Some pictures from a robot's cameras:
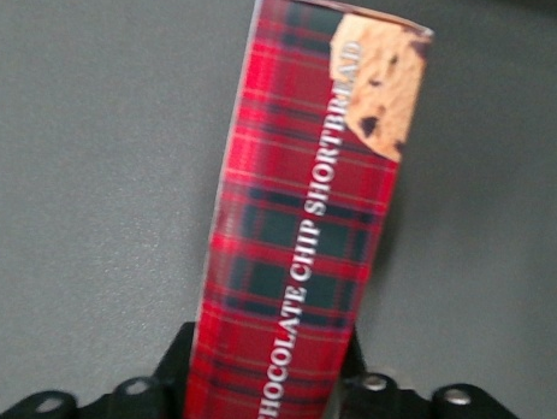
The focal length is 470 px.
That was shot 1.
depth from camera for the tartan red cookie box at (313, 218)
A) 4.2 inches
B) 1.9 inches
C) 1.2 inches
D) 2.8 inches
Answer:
A)
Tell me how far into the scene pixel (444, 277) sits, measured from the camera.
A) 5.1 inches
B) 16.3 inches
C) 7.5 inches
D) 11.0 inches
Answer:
C)
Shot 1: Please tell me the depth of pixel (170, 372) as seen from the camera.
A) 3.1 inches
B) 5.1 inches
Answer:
B)
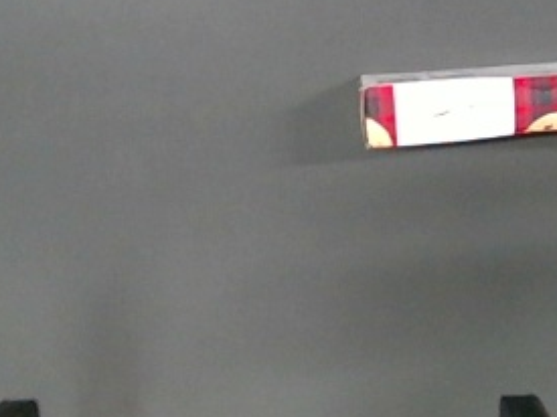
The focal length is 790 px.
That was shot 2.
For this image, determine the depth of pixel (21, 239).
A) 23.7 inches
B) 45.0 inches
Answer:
A)
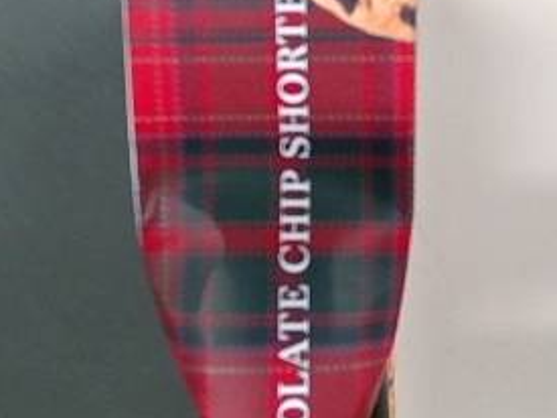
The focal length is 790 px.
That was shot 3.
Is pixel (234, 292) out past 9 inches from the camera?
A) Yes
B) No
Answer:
B)
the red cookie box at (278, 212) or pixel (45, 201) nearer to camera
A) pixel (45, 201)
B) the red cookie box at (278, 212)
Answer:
B)
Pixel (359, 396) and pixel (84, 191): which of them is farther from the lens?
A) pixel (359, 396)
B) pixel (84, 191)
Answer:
B)
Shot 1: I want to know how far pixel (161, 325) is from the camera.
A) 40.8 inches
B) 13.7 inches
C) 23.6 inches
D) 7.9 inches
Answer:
D)
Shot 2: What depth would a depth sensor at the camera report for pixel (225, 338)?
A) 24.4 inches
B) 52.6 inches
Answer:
A)
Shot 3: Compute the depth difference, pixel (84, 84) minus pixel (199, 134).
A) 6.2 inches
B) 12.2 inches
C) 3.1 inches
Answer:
A)
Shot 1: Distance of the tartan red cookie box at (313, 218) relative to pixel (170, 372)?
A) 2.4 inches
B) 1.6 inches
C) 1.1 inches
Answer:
A)
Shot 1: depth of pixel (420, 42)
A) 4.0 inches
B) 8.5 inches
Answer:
A)
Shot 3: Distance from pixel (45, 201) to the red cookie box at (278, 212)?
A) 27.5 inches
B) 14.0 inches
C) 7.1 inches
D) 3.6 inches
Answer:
C)
